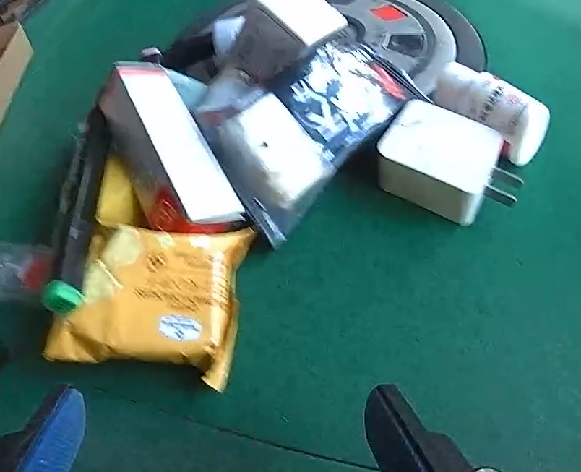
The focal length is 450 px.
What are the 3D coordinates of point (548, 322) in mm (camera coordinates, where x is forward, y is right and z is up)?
(159, 108, -32)

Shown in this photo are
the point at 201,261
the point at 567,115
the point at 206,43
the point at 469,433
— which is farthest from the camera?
the point at 206,43

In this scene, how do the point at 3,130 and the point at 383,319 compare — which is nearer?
the point at 383,319

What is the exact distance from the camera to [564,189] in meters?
0.194

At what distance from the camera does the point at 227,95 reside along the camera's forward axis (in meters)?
0.213

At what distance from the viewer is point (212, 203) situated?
17.4cm

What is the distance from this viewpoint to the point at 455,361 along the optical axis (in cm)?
15.6

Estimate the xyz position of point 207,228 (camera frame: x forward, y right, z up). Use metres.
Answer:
(0.174, -0.033, 0.003)

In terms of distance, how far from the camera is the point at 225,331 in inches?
6.52

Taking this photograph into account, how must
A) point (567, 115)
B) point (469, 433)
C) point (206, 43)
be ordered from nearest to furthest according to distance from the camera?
point (469, 433), point (567, 115), point (206, 43)

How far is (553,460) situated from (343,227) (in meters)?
0.133

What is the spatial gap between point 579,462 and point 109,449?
0.185 meters

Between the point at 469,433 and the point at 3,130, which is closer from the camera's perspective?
the point at 469,433

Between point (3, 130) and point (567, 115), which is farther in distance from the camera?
point (3, 130)

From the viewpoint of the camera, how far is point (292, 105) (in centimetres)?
18.6

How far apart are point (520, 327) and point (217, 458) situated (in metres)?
0.129

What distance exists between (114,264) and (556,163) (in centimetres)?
22.0

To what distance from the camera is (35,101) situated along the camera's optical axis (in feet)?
1.044

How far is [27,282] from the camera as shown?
197 mm

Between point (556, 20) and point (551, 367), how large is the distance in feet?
0.958

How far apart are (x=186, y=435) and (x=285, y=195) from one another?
0.103 meters

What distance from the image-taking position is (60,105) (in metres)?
0.305

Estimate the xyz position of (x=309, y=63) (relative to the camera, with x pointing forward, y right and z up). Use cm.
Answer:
(19.4, 1.1, 7.9)
